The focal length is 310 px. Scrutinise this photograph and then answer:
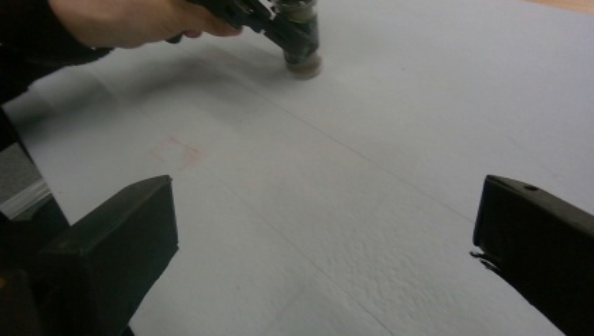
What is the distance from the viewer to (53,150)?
30.0 cm

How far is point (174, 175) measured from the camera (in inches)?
10.33

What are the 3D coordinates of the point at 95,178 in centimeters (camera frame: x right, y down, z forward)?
(-18.0, 0.9, 27.1)

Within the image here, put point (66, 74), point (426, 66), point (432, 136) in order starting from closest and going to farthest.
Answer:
point (432, 136)
point (426, 66)
point (66, 74)

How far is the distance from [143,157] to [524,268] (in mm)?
286

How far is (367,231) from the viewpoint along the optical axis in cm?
21.1

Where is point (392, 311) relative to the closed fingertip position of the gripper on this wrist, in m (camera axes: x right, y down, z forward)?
(0.049, 0.077, 0.068)

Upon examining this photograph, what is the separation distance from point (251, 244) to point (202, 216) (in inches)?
1.88

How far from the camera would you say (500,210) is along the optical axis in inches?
3.26

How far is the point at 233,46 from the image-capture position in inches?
14.53

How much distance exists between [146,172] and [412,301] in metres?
0.233

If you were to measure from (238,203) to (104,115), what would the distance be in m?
0.200

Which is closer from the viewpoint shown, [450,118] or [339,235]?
[339,235]

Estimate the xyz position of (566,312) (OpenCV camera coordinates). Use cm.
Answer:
(6.1, 3.2, 6.8)

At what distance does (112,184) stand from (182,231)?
90mm

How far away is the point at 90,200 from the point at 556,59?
44.4cm

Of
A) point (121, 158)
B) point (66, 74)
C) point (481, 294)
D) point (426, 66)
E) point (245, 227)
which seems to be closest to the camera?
point (481, 294)

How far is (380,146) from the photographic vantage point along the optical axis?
0.253m

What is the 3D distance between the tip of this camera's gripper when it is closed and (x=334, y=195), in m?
0.121

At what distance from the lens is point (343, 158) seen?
25.0cm

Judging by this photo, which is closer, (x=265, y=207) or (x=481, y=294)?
(x=481, y=294)

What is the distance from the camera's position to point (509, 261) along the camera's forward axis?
8.1cm

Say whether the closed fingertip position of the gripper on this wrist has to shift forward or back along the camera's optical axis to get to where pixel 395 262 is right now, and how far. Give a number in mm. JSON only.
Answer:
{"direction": "forward", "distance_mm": 85}

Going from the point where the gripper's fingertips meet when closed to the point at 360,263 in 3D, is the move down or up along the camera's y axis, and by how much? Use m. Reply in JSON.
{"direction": "down", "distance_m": 0.054}

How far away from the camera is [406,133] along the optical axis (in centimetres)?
25.7

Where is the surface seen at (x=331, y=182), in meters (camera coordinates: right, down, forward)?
(0.028, 0.011, 0.238)

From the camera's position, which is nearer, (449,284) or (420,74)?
(449,284)
